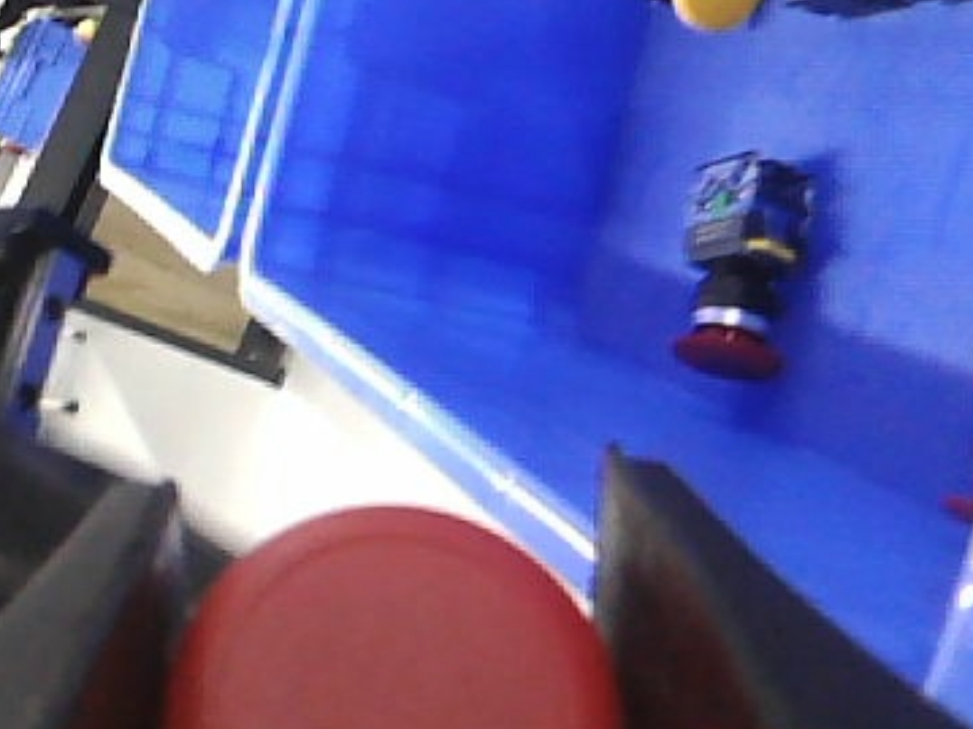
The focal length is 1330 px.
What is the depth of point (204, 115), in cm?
97.7
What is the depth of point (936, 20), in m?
0.452
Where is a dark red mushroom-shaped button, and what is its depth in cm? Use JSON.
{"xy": [394, 711], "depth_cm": 10.3}
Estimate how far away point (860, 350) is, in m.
0.445
